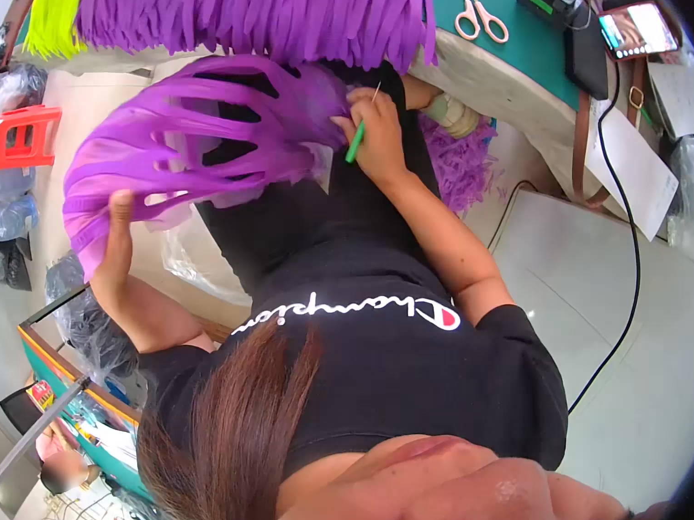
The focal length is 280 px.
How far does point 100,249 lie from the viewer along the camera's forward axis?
16.6 cm

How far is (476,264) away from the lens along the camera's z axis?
0.373 m

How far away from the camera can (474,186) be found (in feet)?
3.089

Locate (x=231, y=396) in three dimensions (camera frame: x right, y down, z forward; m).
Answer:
(-0.083, 0.103, 0.179)

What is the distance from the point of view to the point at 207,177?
26.6 cm

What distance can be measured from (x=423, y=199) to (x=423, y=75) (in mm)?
189

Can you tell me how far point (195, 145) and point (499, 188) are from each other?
1.068 m

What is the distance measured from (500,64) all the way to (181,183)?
0.372 m

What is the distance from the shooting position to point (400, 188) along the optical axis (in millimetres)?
358

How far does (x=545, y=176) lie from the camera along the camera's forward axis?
822mm

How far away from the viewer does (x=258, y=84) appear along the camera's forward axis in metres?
0.276

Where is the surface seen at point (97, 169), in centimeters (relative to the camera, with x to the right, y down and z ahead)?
(-20.0, -7.4, 15.2)

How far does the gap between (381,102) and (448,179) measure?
56.9 cm

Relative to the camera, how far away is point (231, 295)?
69.2 cm

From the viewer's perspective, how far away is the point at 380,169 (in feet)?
1.156

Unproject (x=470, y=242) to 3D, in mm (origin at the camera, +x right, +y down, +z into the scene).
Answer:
(176, -24, 370)

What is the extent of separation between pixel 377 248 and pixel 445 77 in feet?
0.869
